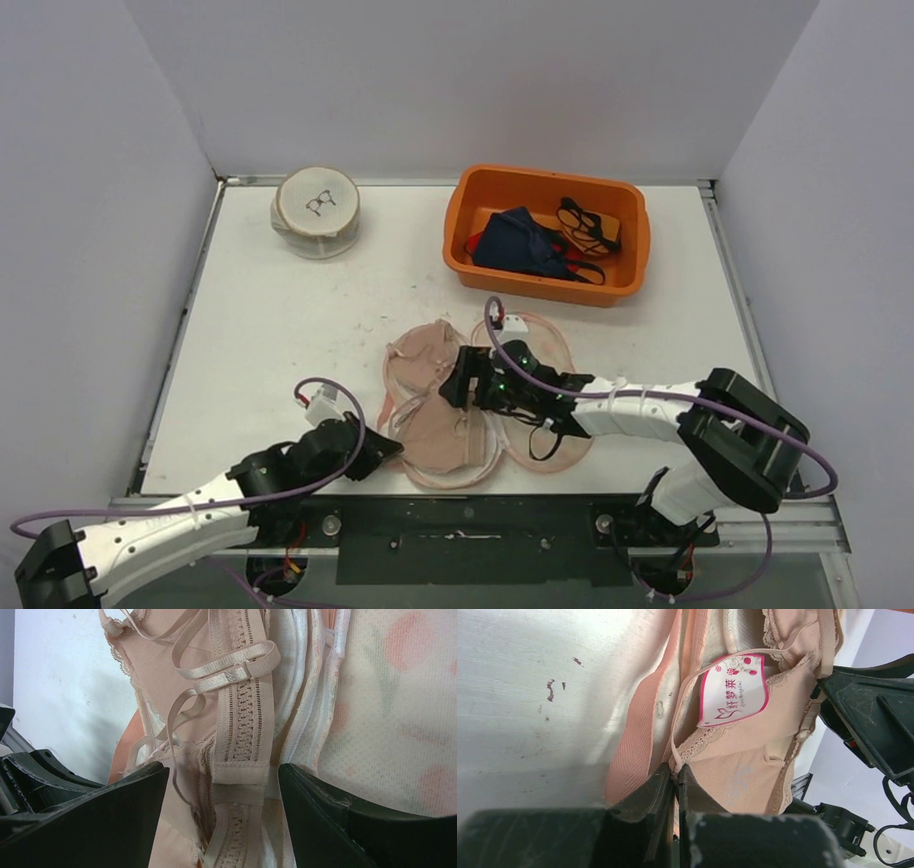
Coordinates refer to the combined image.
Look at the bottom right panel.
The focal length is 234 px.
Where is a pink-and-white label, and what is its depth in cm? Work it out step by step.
Position in the image: (733, 690)
Opposite edges: (728, 659), (734, 721)
Size in pixels = √((734 - 728)² + (721 - 659)²) = 62 px
Actual size ≈ 4.2 cm
Depth = focal length · actual size / size in pixels = 234 · 4.2 / 62 = 15.9 cm
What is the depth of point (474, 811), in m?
0.087
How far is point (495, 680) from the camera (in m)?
0.078
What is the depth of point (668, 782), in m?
0.109
